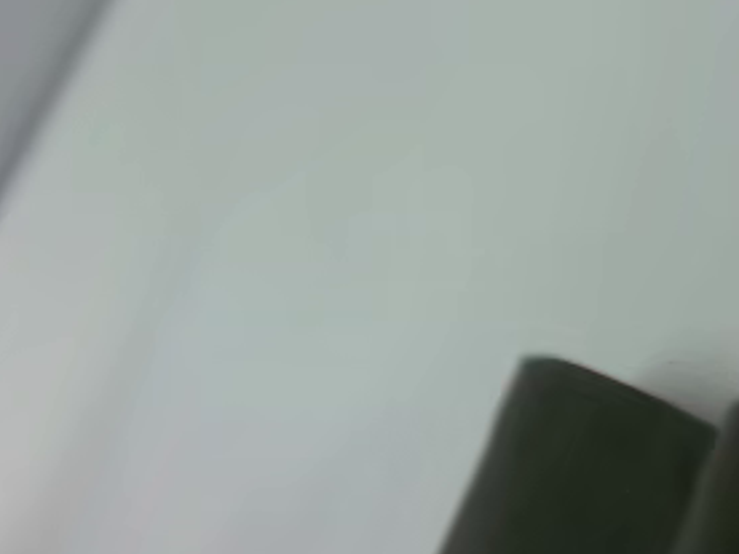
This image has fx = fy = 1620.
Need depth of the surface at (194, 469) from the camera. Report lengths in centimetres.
54.1 cm

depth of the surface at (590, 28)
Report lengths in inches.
19.1 in

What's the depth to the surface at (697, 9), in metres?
0.451 m

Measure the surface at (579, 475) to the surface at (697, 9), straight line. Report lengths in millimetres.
151 mm

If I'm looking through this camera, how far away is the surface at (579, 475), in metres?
0.370 m

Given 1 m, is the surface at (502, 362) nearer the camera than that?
yes

